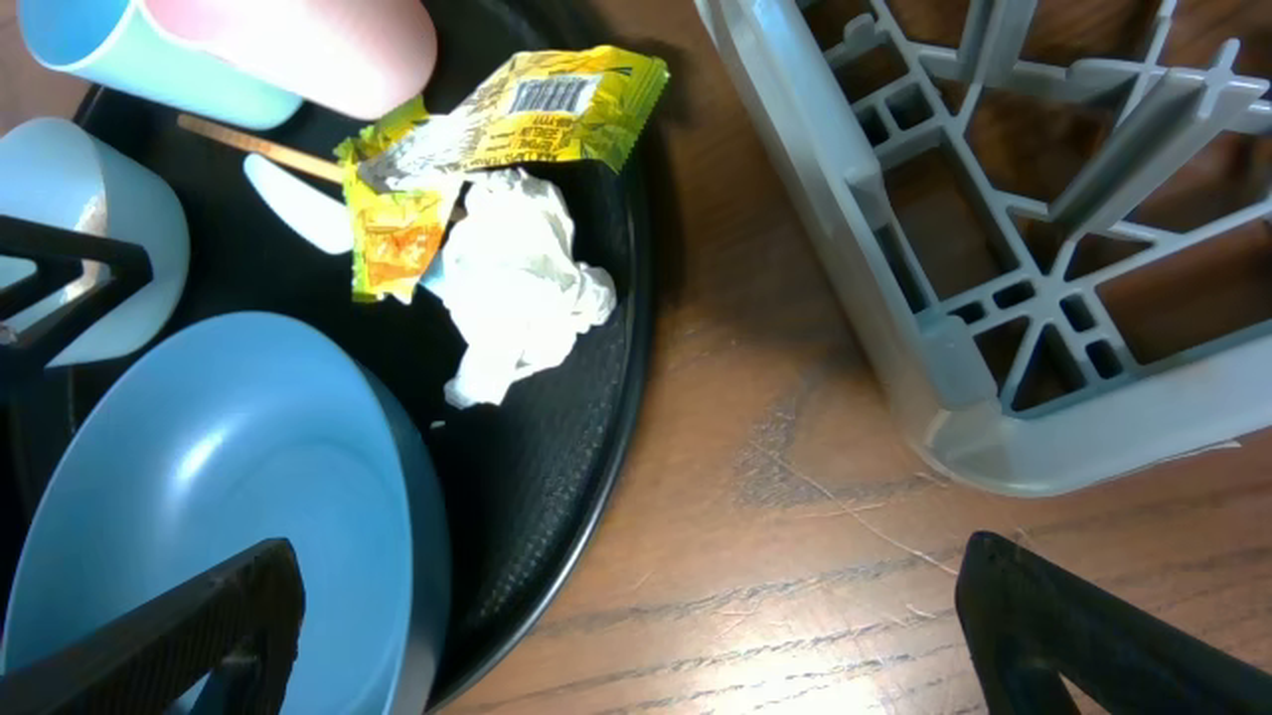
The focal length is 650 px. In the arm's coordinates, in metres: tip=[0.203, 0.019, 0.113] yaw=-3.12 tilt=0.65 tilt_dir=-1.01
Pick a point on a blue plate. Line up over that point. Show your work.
Blue plate: pixel (245, 445)
Spot straight below the gripper: (770, 503)
Error right in the picture ~ -0.223 m
Error up in the picture ~ 0.015 m
Picture right, in the arm's axes = (cos(yaw), sin(yaw)) = (cos(-3.12), sin(-3.12)) = (-1.000, -0.022)
Picture up, in the arm's axes = (-sin(yaw), cos(yaw)) = (0.022, -1.000)
Move = error right * picture right + error up * picture up = -0.223 * (-1.000, -0.022) + 0.015 * (0.022, -1.000) = (0.223, -0.010) m
Goal = tip + move = (0.203, 0.019) + (0.223, -0.010) = (0.426, 0.009) m
Distance to move = sqrt(0.223**2 + (-0.010)**2) = 0.223 m
Lined up to begin with (within 0.02 m)? 0.223 >= 0.02, so no
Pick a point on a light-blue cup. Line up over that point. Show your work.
Light-blue cup: pixel (126, 52)
Spot straight below the gripper: (770, 503)
Error right in the picture ~ -0.210 m
Error up in the picture ~ 0.156 m
Picture right, in the arm's axes = (cos(yaw), sin(yaw)) = (cos(-3.12), sin(-3.12)) = (-1.000, -0.022)
Picture up, in the arm's axes = (-sin(yaw), cos(yaw)) = (0.022, -1.000)
Move = error right * picture right + error up * picture up = -0.210 * (-1.000, -0.022) + 0.156 * (0.022, -1.000) = (0.213, -0.151) m
Goal = tip + move = (0.203, 0.019) + (0.213, -0.151) = (0.416, -0.132) m
Distance to move = sqrt(0.213**2 + (-0.151)**2) = 0.261 m
Lined up to begin with (within 0.02 m)? 0.261 >= 0.02, so no
